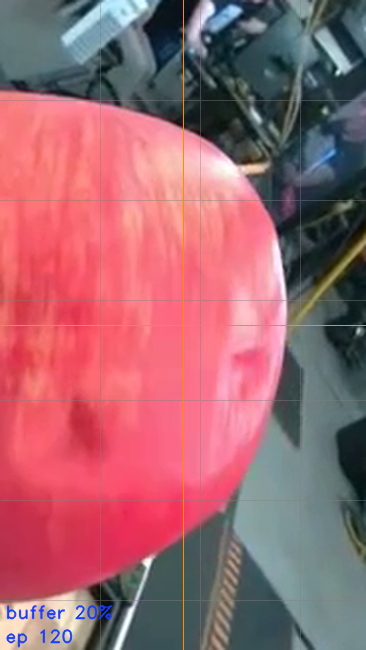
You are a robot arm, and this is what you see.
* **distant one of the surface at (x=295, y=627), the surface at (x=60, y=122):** the surface at (x=295, y=627)
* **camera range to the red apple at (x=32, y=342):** 0.07 m
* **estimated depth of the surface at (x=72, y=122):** 0.07 m
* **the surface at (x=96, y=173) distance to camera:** 0.07 m
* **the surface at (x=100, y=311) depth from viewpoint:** 0.07 m
